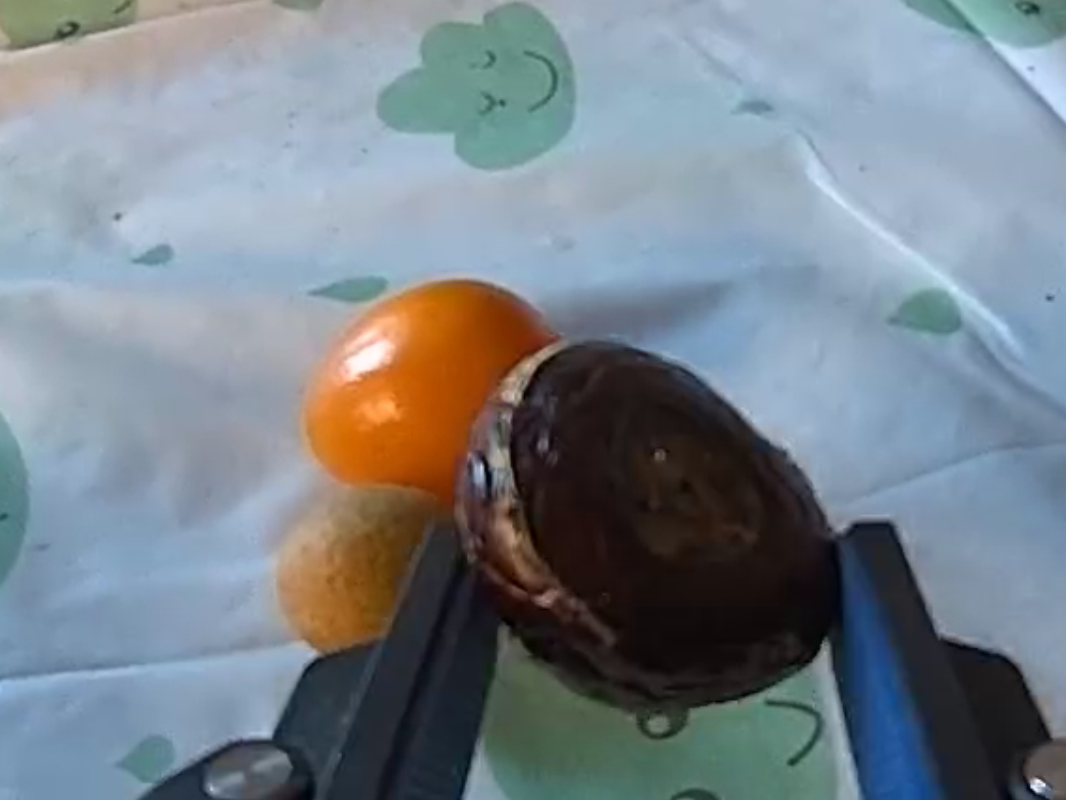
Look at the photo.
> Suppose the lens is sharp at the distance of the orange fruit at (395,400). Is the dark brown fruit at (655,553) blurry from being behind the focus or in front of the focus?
in front of the focus
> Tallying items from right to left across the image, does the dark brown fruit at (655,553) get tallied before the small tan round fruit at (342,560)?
yes
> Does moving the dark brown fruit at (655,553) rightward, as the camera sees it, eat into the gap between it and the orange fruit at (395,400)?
no
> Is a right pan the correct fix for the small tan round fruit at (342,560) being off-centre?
no
